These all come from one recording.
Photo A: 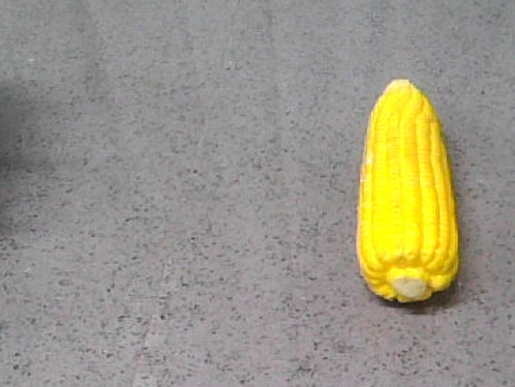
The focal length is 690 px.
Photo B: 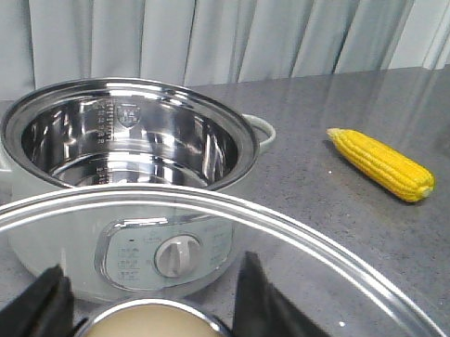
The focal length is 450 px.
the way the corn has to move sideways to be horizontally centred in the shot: left.
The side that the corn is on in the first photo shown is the right.
